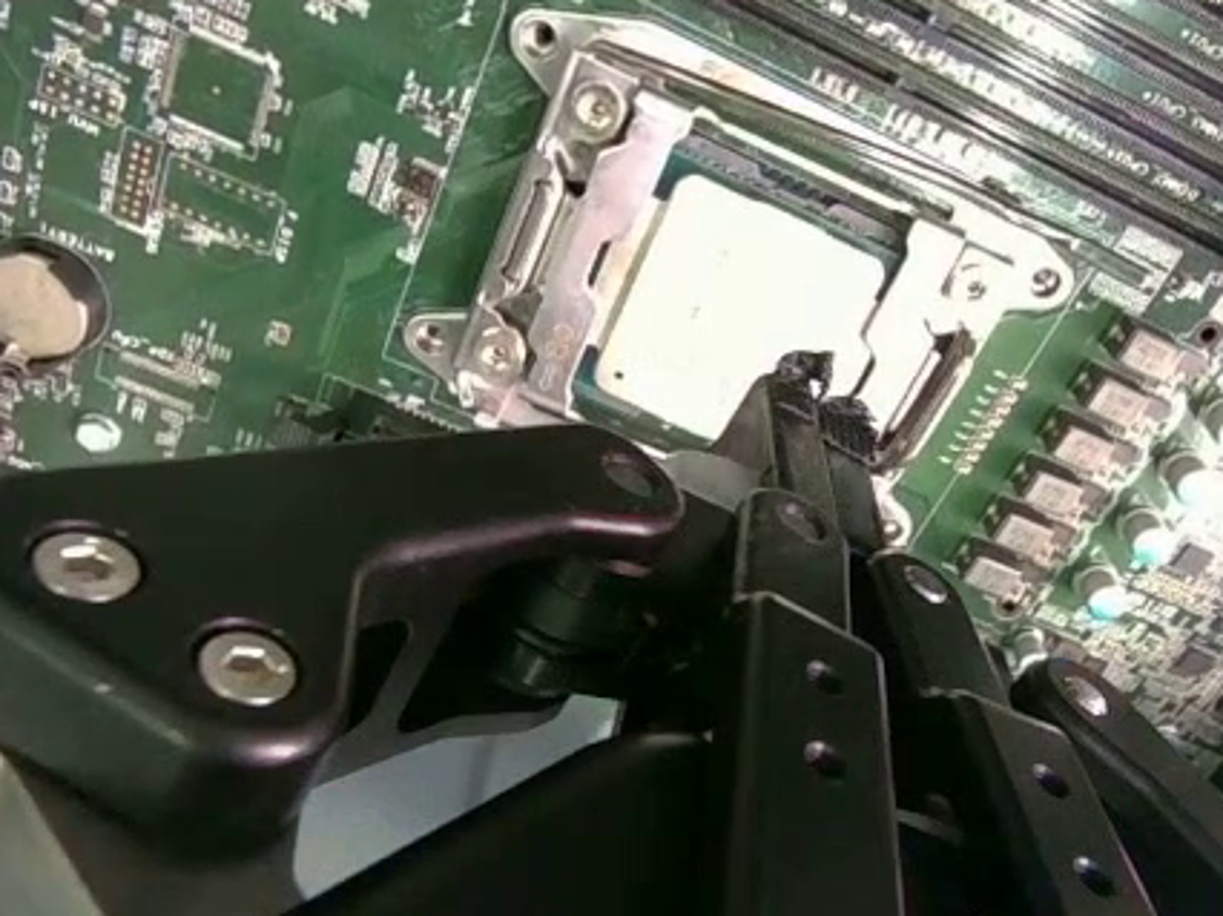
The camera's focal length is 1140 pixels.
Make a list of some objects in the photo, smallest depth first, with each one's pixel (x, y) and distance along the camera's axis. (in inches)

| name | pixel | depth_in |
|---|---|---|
| cylindrical capacitor | [1192, 480] | 8.2 |
| cylindrical capacitor | [1146, 535] | 8.4 |
| cylindrical capacitor | [1103, 592] | 8.7 |

